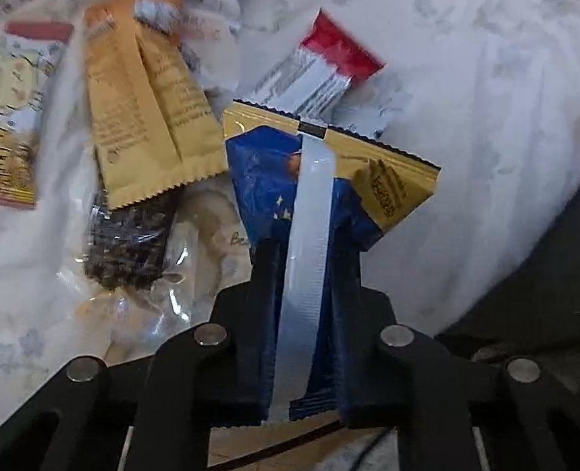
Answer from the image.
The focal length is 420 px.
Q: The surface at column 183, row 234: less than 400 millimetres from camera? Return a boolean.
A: True
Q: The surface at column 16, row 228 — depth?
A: 166 millimetres
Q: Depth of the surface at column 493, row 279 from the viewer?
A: 220 millimetres
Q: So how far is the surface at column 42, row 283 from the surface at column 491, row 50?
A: 285 millimetres
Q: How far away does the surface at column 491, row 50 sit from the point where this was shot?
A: 222 millimetres
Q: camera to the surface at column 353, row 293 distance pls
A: 97 millimetres
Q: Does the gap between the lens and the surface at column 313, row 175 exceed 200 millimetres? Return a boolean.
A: False
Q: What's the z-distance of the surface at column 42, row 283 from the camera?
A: 169 millimetres
